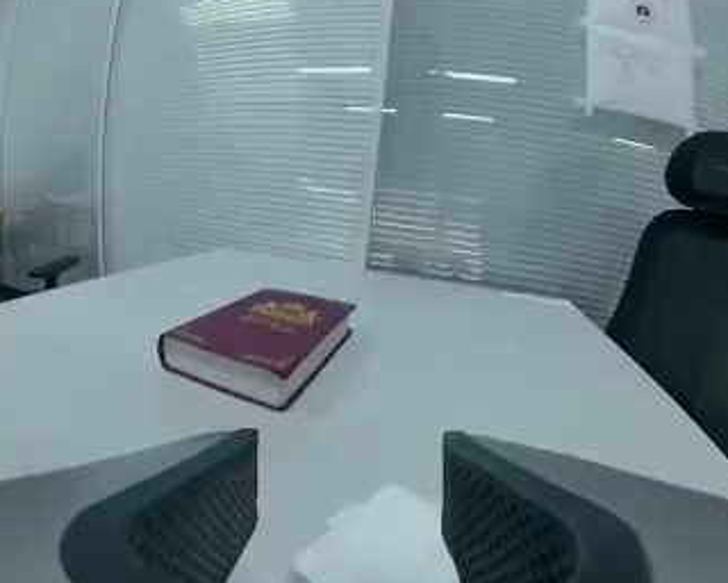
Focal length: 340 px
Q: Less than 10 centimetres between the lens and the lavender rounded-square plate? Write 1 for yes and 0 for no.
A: I can't answer that: there isn't a lavender rounded-square plate in the photo.
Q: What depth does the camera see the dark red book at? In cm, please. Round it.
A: 35 centimetres, roughly.
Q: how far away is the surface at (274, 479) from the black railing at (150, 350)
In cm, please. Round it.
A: I can't answer that: there isn't a black railing in the photo.
